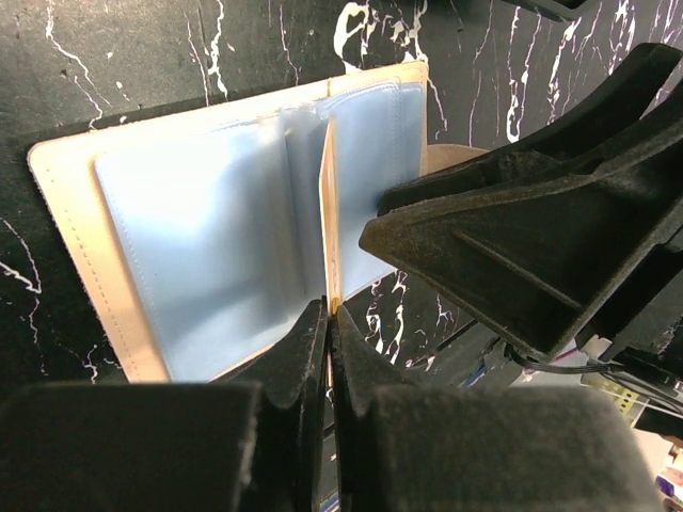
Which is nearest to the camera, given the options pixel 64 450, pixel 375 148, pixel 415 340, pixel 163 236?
pixel 64 450

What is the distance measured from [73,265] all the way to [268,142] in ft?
0.245

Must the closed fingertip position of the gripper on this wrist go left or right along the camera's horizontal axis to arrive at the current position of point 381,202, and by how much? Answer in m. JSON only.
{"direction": "right", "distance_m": 0.024}

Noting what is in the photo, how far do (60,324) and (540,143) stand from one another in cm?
18.4

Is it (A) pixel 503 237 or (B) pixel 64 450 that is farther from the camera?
(A) pixel 503 237

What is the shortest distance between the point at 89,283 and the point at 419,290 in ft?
0.610

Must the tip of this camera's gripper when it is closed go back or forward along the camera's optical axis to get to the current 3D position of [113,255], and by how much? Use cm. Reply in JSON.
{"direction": "back", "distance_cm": 1.9}

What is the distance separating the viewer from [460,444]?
3.1 centimetres

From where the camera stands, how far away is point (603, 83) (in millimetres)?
160

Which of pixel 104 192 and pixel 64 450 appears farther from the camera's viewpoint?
pixel 104 192

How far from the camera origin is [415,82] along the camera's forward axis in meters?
0.191

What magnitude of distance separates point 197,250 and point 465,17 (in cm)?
16.9

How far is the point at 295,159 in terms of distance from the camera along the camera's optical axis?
16.0 cm

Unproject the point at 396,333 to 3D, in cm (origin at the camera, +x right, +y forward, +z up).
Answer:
(3.9, 26.1, -4.6)

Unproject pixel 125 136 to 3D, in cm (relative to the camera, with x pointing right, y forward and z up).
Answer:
(-6.1, 12.1, 3.6)

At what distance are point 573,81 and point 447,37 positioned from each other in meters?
0.161

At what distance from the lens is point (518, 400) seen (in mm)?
33

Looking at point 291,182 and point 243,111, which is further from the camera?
point 291,182

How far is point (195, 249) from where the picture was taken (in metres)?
0.145

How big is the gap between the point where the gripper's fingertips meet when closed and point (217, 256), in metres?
0.045

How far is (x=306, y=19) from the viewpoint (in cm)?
14.7

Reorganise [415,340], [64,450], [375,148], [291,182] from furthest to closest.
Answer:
[415,340]
[375,148]
[291,182]
[64,450]

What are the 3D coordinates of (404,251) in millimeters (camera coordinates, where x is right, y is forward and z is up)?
(27, 162, 3)

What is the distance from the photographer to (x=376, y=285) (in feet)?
0.750

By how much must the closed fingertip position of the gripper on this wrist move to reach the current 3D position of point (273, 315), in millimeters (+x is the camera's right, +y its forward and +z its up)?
(-24, 30, -5)

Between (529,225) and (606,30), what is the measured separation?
0.884ft

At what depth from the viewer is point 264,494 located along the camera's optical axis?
45 mm
